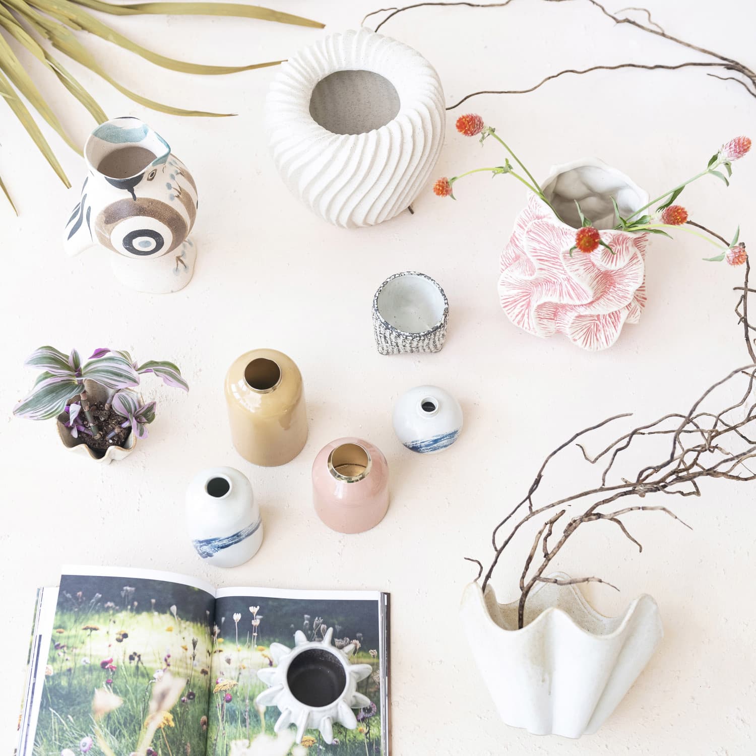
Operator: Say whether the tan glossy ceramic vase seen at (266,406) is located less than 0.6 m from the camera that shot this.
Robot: No
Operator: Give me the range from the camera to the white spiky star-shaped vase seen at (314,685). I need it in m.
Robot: 1.27 m
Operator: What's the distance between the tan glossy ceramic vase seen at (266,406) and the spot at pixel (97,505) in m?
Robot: 0.25 m
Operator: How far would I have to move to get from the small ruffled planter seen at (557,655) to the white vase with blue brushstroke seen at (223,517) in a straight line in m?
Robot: 0.39 m
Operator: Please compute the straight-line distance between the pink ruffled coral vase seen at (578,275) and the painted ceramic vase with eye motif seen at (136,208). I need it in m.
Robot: 0.52 m
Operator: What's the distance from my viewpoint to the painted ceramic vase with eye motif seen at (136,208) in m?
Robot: 1.36 m
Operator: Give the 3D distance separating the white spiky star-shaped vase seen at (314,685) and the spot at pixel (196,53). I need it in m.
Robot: 0.92 m
